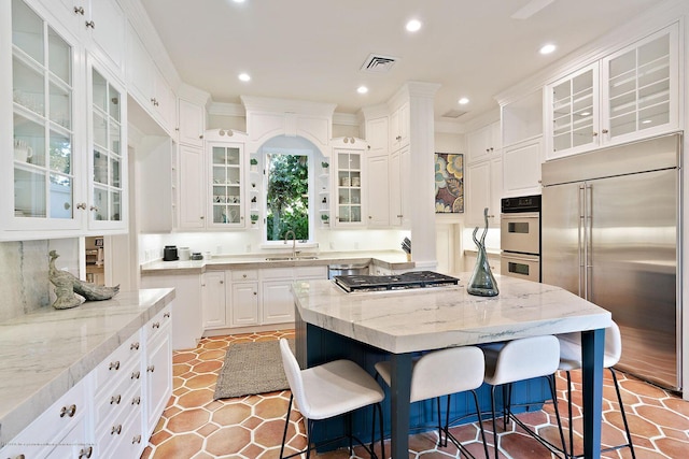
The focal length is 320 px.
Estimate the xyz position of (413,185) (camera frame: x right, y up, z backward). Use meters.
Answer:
(0.82, 0.52, -3.82)

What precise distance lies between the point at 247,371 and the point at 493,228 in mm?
3856

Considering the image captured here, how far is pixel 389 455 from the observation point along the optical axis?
1912 millimetres

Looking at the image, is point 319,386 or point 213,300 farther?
point 213,300

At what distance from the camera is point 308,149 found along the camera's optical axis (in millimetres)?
4750

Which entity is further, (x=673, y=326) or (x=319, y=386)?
(x=673, y=326)

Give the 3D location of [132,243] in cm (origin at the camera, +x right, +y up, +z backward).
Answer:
(-215, -14, -328)

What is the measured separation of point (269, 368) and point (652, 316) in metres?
3.24

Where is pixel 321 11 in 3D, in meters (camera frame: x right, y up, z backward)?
(-0.18, 1.67, -2.46)

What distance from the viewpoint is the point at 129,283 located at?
10.7 ft

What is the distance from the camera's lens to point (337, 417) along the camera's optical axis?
75.4 inches

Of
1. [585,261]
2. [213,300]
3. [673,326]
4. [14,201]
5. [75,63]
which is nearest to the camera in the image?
[14,201]

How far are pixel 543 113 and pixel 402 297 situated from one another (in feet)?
10.0

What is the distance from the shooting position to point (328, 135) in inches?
174

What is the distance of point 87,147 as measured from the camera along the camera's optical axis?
5.61ft

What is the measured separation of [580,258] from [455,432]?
6.88 feet

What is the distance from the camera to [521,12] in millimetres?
2439

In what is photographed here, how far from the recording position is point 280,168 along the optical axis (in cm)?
471

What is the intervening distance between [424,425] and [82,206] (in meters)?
2.35

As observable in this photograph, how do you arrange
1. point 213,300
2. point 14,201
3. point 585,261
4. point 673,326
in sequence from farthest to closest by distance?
point 213,300 → point 585,261 → point 673,326 → point 14,201

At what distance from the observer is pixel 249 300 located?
155 inches

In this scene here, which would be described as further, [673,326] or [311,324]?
[673,326]

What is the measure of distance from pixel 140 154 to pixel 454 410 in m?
3.86
